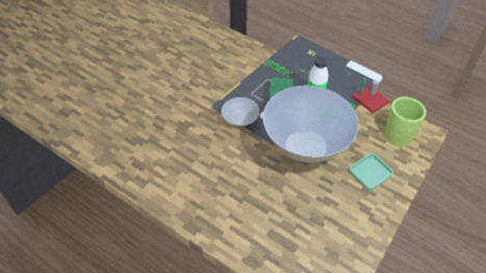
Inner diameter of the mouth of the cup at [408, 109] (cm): 7.0 cm
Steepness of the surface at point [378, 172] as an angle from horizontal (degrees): 1°
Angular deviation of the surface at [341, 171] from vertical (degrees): 90°
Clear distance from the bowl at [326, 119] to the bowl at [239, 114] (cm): 5.9 cm
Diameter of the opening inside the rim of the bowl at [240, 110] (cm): 8.9 cm
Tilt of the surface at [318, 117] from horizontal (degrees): 55°
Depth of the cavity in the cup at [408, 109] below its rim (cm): 9.7 cm
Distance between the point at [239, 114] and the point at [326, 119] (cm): 22.1 cm
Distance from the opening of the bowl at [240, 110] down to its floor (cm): 2.7 cm
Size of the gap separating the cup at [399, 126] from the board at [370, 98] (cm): 5.6 cm
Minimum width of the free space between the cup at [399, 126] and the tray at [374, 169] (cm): 6.5 cm
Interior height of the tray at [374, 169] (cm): 1.1 cm
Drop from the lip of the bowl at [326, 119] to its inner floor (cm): 9.6 cm
